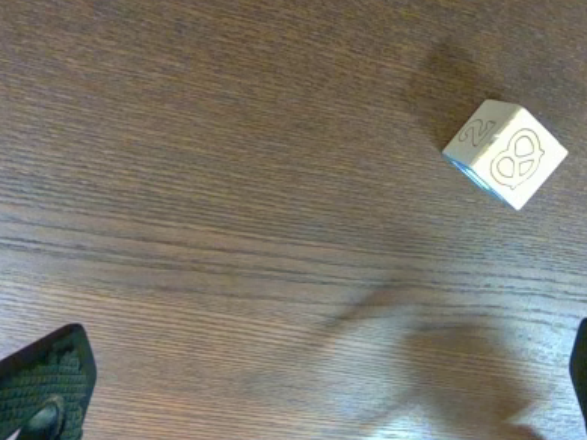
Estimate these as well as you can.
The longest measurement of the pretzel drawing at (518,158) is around 2.3 cm.
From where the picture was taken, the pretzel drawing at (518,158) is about 18.8 cm away.
